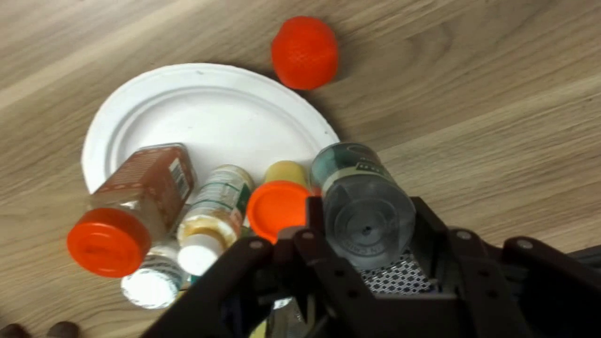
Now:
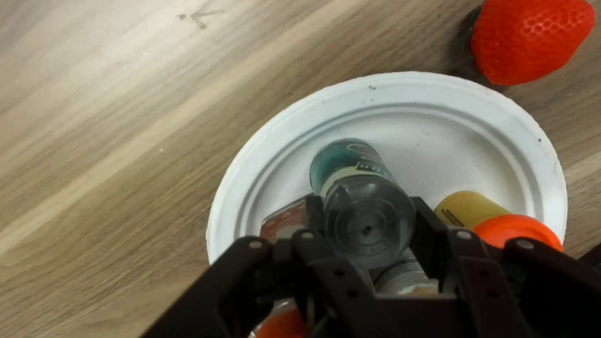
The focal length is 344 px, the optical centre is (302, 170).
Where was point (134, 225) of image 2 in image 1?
[32, 144]
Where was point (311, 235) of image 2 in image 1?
on the gripper
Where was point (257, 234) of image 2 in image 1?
[128, 166]
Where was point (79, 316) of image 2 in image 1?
out of view
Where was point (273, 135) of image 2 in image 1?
[128, 95]
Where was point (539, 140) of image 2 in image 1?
[325, 132]
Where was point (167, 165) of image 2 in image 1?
[57, 102]
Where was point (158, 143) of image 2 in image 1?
[49, 84]
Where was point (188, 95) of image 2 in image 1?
[71, 50]
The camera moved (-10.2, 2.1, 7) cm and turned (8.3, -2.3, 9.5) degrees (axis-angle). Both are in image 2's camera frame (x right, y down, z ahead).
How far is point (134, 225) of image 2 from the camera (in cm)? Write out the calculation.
Same point in image 1: (32, 144)
Lens distortion: small
With the camera's turn undone = (32, 144) rotated by (-8.3, 2.3, -9.5) degrees = (55, 237)
Parallax in x = 55 - 134 = -79 px
Pixels from centre = 55 - 302 = -247 px
Depth = (focal length * move right - pixels from centre * move ahead) / parallax = (344 * (-10.2) - (-247) * 7) / (-79) = (-3508.8 - (-1729)) / (-79) = -1779.8 / (-79) = 22.5 cm
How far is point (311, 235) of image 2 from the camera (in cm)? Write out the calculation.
Same point in image 1: it moves with the camera, so can't triangulate
Depth ~ 12.4 cm
